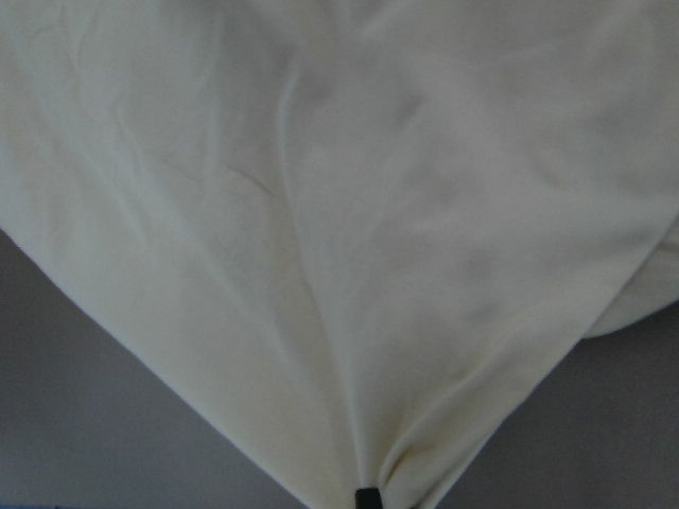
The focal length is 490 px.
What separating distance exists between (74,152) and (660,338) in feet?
0.904

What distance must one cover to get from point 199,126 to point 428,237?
0.369 feet

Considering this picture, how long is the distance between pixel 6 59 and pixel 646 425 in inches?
13.28

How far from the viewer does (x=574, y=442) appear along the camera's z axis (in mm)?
197

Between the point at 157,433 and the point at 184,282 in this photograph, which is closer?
the point at 184,282

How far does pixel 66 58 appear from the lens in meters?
0.237

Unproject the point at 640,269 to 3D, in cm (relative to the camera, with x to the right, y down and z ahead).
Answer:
(10.4, 0.6, 17.1)

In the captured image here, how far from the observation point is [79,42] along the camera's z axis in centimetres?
23.1

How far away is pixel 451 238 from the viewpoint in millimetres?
188

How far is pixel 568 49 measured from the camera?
15.9cm

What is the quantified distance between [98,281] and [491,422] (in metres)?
0.218

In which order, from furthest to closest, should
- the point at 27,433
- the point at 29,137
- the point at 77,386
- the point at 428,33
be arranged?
the point at 27,433, the point at 77,386, the point at 29,137, the point at 428,33

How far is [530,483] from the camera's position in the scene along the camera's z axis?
8.26 inches

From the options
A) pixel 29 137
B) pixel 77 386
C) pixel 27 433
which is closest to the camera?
pixel 29 137

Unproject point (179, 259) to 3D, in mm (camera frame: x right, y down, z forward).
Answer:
(-81, 3, 246)

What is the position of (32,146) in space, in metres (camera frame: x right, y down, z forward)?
(-0.166, -0.057, 0.263)

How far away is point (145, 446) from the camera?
12.12 inches

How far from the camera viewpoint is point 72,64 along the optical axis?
237 millimetres

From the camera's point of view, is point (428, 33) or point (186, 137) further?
point (186, 137)

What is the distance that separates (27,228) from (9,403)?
0.156 metres

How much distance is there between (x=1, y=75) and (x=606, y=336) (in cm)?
31.0

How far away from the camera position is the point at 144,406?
0.961 feet

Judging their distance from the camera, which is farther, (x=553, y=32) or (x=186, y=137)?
(x=186, y=137)
